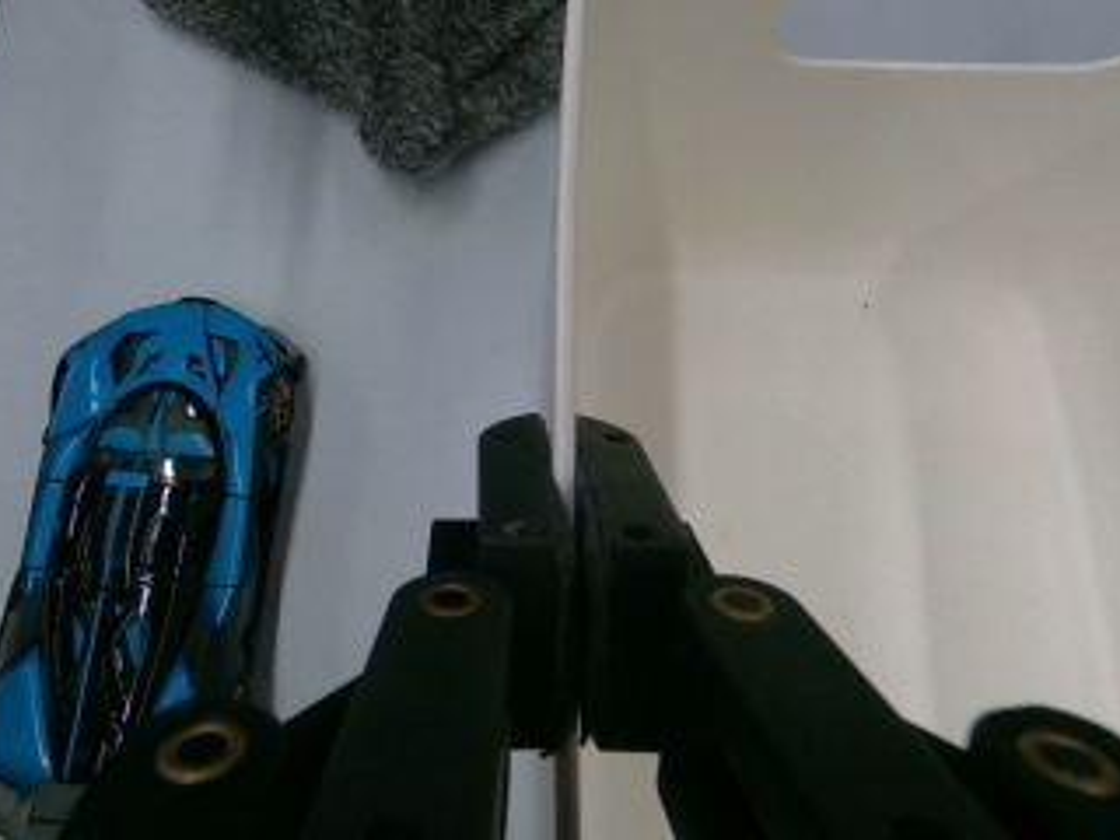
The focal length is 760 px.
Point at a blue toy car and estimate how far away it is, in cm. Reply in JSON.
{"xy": [138, 586], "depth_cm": 20.1}
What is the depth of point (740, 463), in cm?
22.2
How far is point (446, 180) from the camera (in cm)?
26.6
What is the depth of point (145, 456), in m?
0.214
